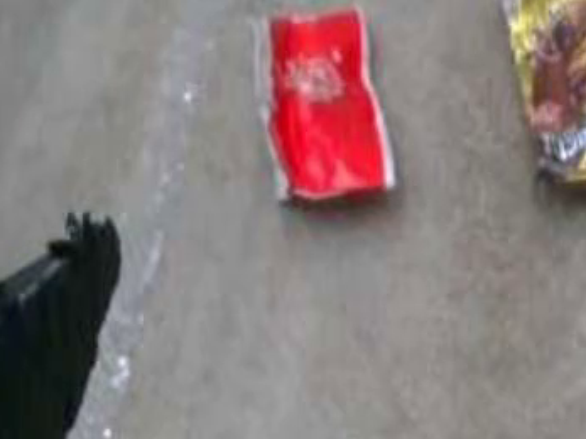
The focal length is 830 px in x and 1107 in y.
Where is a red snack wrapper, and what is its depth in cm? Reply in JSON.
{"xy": [316, 95], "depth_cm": 59.1}
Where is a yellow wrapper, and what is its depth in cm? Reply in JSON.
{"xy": [581, 107], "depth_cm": 55.6}
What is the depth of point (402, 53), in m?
0.651
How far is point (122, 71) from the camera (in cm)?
74.4
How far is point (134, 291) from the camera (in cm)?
61.0
